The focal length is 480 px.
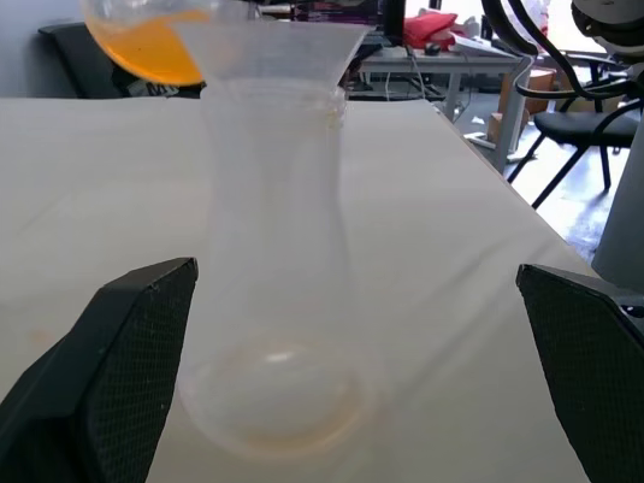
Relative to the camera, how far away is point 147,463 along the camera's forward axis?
0.242 feet

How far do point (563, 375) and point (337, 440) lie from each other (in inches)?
4.83

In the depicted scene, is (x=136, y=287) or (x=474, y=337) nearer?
(x=136, y=287)

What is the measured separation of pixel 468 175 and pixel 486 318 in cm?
22.6

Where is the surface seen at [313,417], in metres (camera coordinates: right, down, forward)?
(-0.004, 0.073, 0.197)

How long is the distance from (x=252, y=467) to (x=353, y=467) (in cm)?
3.8

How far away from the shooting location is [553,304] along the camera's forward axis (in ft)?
0.300

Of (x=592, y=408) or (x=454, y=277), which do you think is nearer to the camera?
(x=592, y=408)

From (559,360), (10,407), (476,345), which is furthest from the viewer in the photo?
(476,345)

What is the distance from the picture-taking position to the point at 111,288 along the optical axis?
7.8 centimetres

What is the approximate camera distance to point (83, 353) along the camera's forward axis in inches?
2.46

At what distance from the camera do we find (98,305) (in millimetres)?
73

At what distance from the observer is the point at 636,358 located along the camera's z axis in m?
0.067

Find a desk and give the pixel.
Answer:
(445, 58)

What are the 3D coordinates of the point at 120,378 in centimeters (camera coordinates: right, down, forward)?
(-2.8, 1.9, 6.5)

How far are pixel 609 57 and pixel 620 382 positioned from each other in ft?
1.084

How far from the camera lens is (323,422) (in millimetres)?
195

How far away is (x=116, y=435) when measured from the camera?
0.064m
